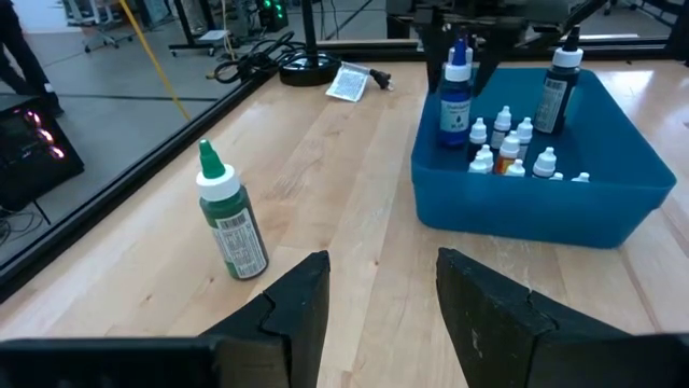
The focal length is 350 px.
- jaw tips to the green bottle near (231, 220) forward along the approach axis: 0.14 metres
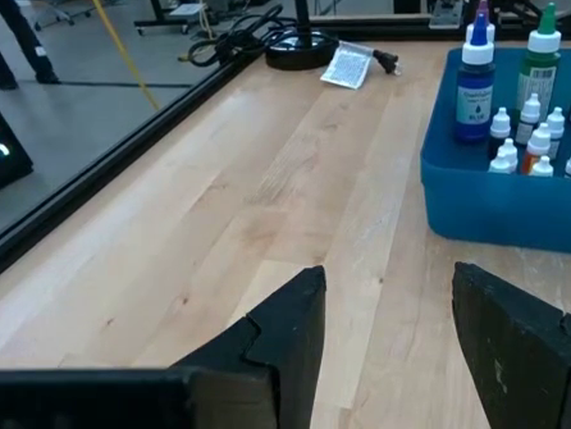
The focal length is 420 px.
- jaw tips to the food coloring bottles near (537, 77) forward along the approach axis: 0.32 metres
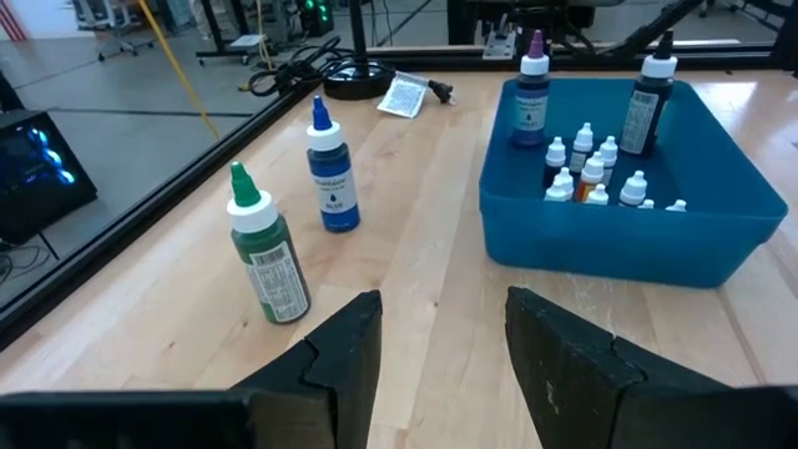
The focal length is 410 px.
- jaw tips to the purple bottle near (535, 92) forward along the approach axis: 0.36 metres
